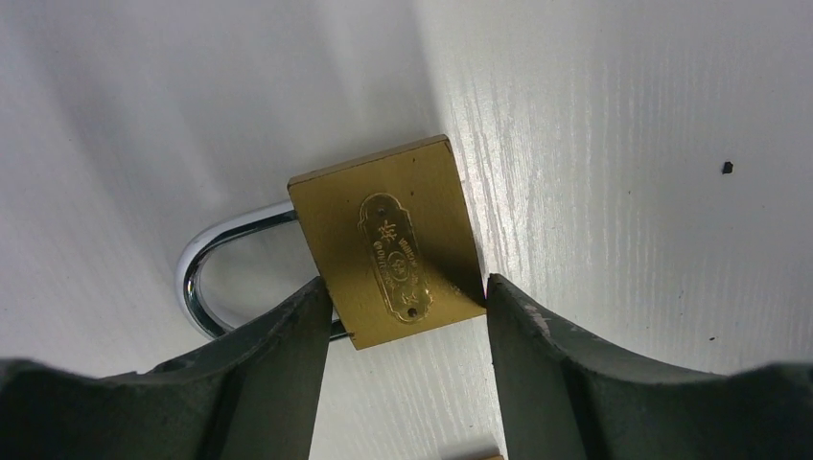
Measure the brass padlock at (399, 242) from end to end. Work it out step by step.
True size ~ 4.9 cm
Edge pixels: (317, 266), (469, 222)
Size in pixels = sqrt((469 - 317)**2 + (266 - 222)**2) = 158 px
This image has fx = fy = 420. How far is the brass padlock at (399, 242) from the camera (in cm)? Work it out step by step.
Depth = focal length * true size / size in pixels = 420 * 4.9 / 158 = 13.0 cm
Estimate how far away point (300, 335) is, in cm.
10.6
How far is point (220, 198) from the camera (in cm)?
13.5
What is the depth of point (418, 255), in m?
0.13
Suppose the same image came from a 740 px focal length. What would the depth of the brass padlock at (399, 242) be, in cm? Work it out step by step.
Depth = focal length * true size / size in pixels = 740 * 4.9 / 158 = 22.9 cm
